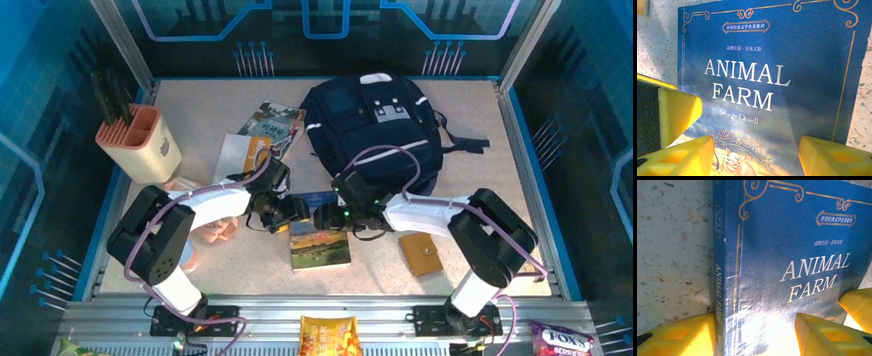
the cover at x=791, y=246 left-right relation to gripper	right
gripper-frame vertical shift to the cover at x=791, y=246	up by 4.8 cm
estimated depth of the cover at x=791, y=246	7.8 cm
